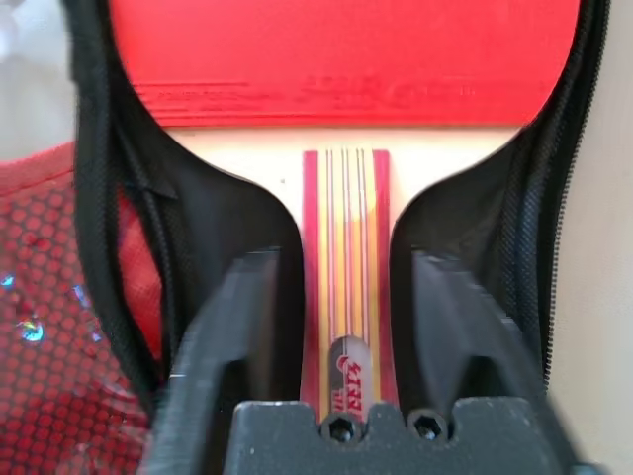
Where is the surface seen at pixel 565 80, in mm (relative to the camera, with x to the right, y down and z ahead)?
(73, -45, 110)

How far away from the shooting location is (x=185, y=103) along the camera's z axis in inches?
4.19

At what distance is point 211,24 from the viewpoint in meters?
0.106

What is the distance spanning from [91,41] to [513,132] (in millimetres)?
120

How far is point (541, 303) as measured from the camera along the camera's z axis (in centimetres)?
11.9

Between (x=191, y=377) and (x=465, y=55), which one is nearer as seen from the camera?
(x=191, y=377)

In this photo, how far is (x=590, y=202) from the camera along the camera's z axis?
120mm

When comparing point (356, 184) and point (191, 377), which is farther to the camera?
point (356, 184)

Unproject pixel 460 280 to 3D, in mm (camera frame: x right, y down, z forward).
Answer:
(33, 9, 85)

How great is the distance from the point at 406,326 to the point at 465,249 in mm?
27

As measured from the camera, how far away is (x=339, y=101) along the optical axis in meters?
0.105

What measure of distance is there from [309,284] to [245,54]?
0.064 m

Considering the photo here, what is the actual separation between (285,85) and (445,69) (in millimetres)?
43

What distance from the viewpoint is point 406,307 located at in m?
0.102

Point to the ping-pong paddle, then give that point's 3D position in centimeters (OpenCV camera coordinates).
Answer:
(341, 58), at (0.8, -4.8, 10.4)

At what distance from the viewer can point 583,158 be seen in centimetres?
12.2

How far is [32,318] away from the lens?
121 mm
